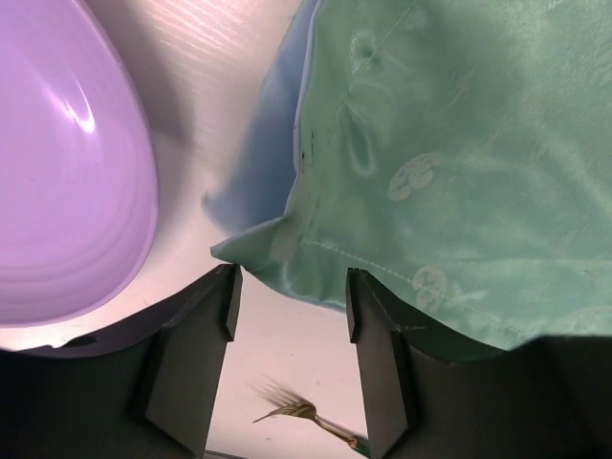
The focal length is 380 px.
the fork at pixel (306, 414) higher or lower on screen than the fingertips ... lower
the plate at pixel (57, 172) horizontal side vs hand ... left
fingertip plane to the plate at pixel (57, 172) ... 43 millimeters
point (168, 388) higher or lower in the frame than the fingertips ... lower
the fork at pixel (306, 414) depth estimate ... 301 millimeters
